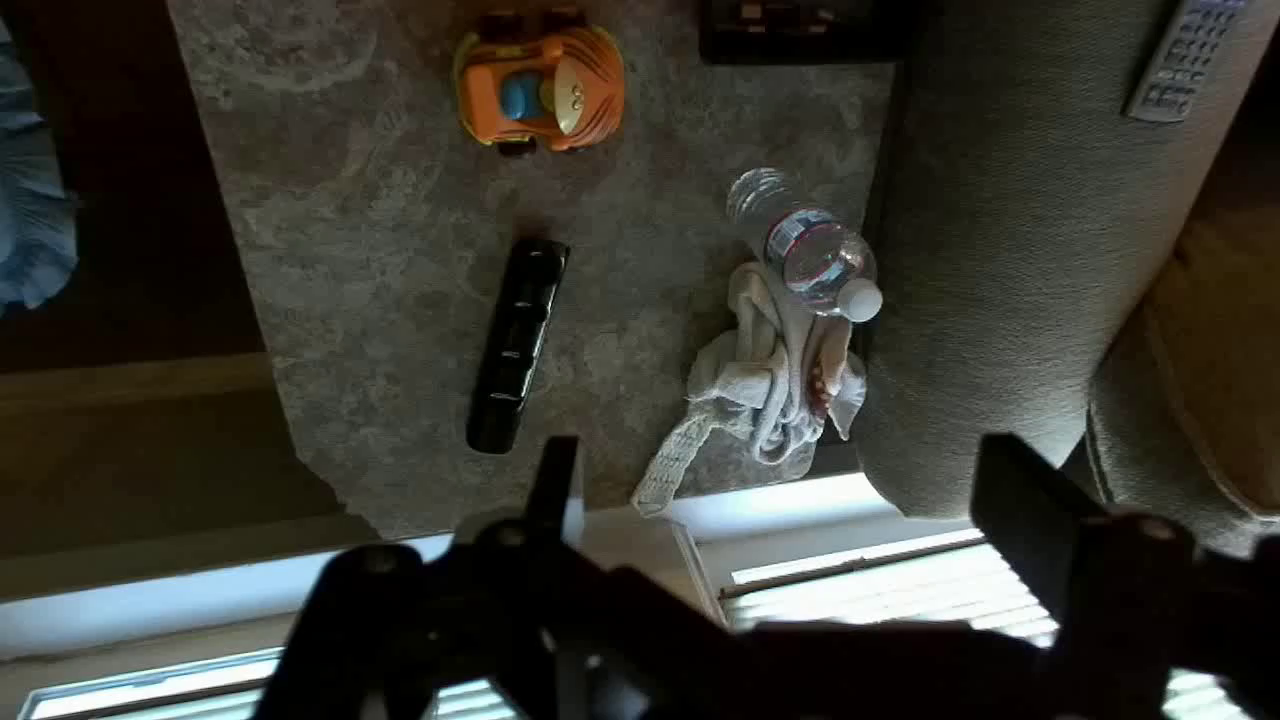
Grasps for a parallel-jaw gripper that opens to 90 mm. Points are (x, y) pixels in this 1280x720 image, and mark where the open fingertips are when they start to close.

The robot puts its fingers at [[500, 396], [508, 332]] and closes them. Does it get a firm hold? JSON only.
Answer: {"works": false, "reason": "too_narrow"}

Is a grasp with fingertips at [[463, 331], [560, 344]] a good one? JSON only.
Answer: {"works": true}

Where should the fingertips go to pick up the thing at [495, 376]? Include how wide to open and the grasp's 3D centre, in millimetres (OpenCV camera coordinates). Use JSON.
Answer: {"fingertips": [[474, 336], [546, 348]], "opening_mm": 65, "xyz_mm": [-119, -21, 652]}

